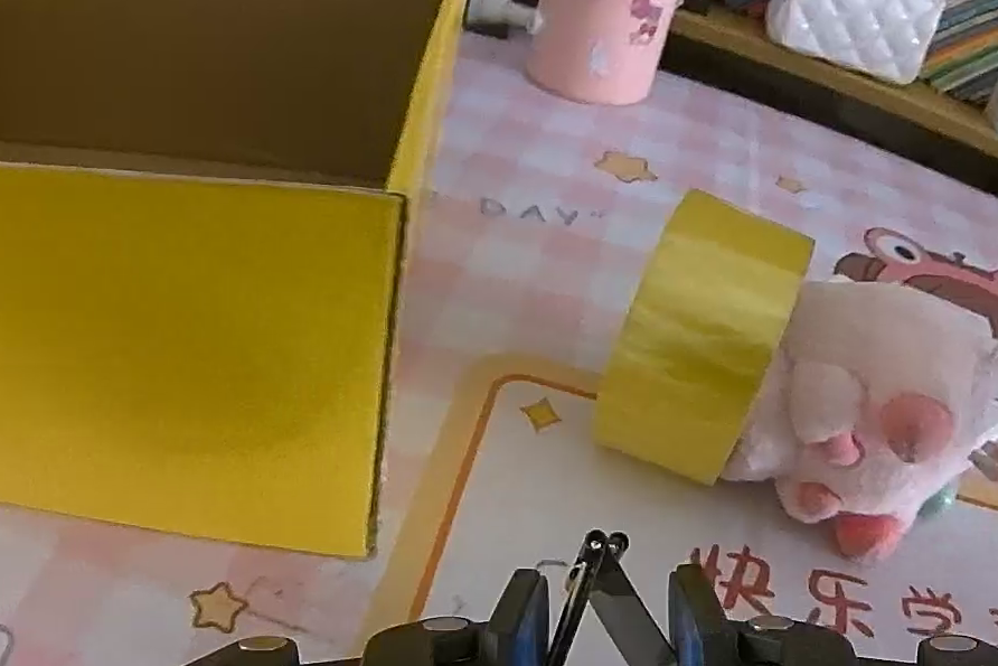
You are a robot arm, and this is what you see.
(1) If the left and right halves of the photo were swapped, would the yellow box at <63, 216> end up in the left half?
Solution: no
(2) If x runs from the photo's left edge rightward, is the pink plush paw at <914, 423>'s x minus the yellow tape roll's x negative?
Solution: no
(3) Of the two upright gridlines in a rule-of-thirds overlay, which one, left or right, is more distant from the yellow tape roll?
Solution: left
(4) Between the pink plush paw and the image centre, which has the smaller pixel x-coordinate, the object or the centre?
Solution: the centre
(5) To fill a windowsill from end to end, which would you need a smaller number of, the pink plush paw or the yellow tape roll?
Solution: the yellow tape roll
